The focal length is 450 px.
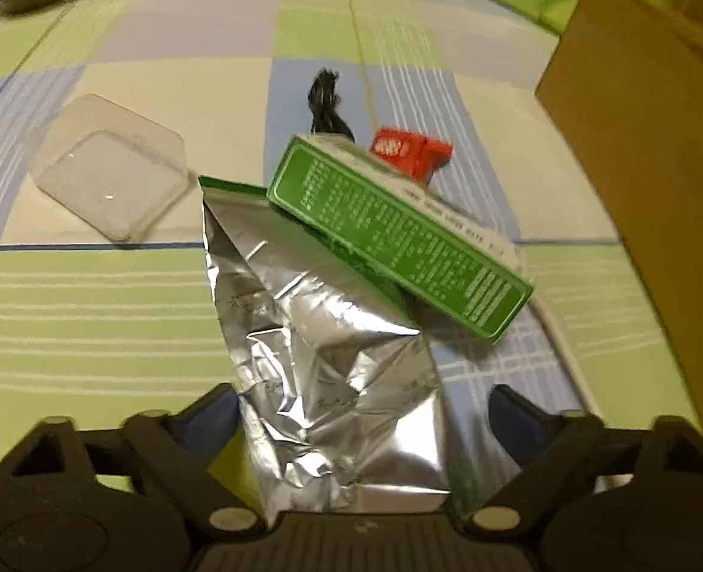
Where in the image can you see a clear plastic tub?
(110, 181)

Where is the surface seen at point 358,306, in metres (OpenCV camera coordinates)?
(0.002, 0.006, 0.141)

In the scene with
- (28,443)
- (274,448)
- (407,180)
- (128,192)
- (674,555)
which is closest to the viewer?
(674,555)

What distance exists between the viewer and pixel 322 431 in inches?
5.05

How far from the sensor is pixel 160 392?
0.16m

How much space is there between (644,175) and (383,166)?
0.18 m

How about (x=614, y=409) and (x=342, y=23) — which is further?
(x=342, y=23)

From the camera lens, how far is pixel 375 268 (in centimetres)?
17.5

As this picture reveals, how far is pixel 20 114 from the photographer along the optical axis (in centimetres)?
23.0

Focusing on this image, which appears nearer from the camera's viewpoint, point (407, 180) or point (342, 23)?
point (407, 180)

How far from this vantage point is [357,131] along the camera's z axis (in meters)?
0.27

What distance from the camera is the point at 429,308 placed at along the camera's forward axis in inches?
8.21

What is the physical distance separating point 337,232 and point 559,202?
0.570 feet

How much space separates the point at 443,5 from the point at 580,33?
0.21 metres

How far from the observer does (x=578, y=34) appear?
0.896ft

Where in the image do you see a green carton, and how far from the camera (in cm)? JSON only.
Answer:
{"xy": [398, 235], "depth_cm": 17.1}

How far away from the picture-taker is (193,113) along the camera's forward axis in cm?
25.3

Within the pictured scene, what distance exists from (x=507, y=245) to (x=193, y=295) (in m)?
0.14

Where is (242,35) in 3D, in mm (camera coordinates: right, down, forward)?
(-89, -200, 314)

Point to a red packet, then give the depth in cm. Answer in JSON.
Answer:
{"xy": [410, 152], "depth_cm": 24.1}

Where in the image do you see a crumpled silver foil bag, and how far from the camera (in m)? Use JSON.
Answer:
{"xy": [325, 380], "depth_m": 0.133}

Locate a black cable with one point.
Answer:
(325, 104)
